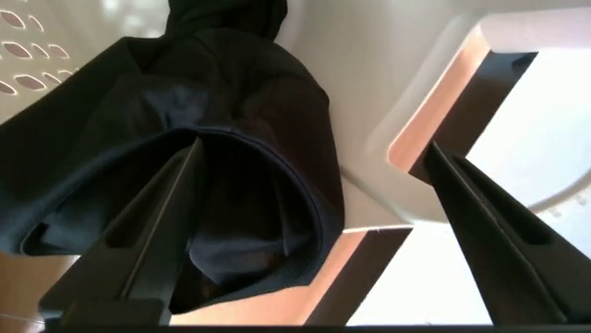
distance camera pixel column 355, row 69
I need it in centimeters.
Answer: 24.9 centimeters.
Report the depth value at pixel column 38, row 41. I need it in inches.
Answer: 10.8 inches.
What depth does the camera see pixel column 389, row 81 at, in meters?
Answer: 0.216 meters.
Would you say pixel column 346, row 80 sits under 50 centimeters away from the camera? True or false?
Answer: True.
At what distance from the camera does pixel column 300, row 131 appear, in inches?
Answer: 8.1 inches.
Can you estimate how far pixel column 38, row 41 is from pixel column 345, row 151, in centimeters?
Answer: 30.3 centimeters.
